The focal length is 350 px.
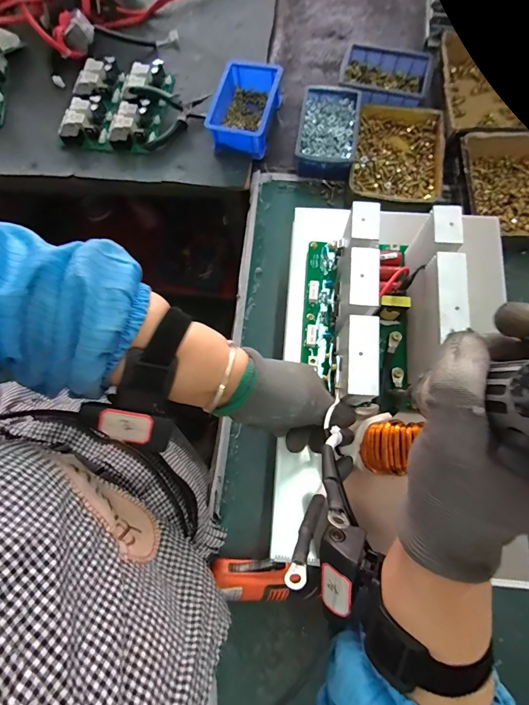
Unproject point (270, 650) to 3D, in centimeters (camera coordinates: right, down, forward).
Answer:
(0.8, 35.6, 42.0)

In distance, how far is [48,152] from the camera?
0.643 m

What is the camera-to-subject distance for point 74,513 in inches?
8.02

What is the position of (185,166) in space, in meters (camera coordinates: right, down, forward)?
(-0.139, -0.327, 0.617)

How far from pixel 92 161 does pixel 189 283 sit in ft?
1.533

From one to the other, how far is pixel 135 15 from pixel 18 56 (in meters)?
0.248

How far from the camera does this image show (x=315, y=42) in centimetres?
68.6

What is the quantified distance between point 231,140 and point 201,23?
351 millimetres

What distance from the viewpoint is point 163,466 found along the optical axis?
389 mm

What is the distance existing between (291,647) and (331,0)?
1111 millimetres

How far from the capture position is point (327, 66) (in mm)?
655

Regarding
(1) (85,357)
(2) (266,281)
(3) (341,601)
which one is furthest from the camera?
(2) (266,281)

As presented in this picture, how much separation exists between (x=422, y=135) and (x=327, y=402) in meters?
0.538

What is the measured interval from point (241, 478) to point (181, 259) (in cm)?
77.5

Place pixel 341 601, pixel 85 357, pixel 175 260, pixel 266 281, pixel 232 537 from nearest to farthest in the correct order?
pixel 85 357
pixel 341 601
pixel 232 537
pixel 266 281
pixel 175 260

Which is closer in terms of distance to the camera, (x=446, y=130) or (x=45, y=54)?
(x=446, y=130)

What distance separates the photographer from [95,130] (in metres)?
0.653

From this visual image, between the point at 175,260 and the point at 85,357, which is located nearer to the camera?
the point at 85,357

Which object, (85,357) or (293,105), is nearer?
(85,357)

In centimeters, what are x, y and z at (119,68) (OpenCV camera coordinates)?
(-27.6, -54.3, 67.2)

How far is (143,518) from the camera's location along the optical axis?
0.280 metres

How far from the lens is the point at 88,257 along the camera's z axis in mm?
221

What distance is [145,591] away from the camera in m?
0.218
